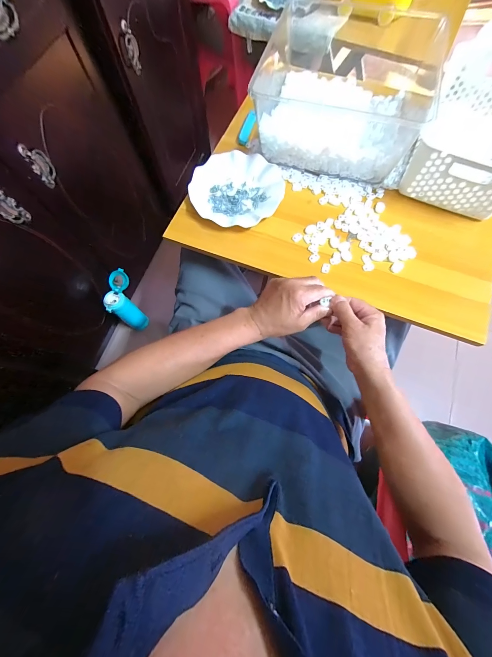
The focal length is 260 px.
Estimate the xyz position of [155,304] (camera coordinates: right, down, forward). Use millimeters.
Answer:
(-361, -98, 1060)

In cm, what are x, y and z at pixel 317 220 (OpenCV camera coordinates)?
(14.0, -21.1, 51.6)

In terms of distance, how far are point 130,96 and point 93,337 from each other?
2.215 ft

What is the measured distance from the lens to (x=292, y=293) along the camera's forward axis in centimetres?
37.7

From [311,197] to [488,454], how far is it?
68.9cm

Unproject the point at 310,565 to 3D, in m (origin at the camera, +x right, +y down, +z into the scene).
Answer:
(0.045, 0.168, 0.187)

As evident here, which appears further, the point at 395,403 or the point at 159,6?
the point at 159,6

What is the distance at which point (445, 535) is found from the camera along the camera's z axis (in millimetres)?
294

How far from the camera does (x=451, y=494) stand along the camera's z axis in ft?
1.02

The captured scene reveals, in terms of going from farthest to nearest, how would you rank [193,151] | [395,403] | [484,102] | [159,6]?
[193,151], [159,6], [484,102], [395,403]

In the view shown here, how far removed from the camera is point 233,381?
357 mm

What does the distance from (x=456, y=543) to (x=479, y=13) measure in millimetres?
2611

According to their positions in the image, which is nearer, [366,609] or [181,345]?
[366,609]

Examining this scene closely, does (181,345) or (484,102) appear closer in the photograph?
(181,345)

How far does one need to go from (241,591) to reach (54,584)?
4.08 inches

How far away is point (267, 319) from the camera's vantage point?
1.270ft

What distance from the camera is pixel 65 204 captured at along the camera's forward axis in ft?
2.06

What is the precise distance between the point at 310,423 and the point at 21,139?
2.308ft

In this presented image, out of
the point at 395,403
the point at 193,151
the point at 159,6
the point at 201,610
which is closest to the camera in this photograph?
the point at 201,610

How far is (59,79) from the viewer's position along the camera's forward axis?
0.53 metres

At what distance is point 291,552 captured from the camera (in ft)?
0.62

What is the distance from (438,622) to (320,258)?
45.3 cm

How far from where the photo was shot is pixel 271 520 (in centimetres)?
20.6
